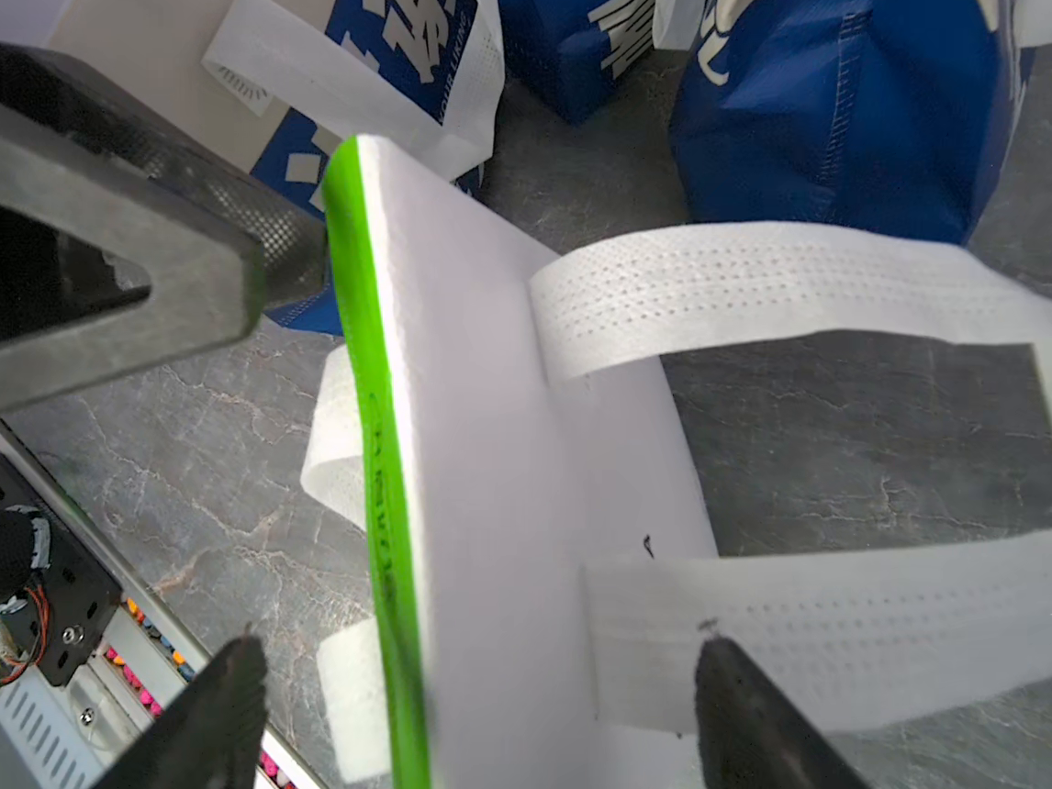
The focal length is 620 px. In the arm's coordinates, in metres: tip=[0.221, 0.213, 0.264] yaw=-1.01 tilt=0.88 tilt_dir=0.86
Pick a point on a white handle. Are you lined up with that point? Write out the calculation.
White handle: pixel (270, 48)
Where the gripper would land if it went straight down: (477, 680)
Offset right in the image ≈ -0.083 m
Offset up in the image ≈ 0.167 m
Image right, in the arm's axes = (cos(yaw), sin(yaw)) = (cos(-1.01), sin(-1.01)) = (0.532, -0.847)
Image up, in the arm's axes = (-sin(yaw), cos(yaw)) = (0.847, 0.532)
Move = offset right × image right + offset up × image up = -0.083 × (0.532, -0.847) + 0.167 × (0.847, 0.532) = (0.097, 0.159) m
New position = tip + move = (0.221, 0.213) + (0.097, 0.159) = (0.318, 0.372) m
Distance to move = √(0.097² + 0.159²) = 0.186 m
Lined up (within 0.02 m)? 0.186 ≥ 0.02, so no
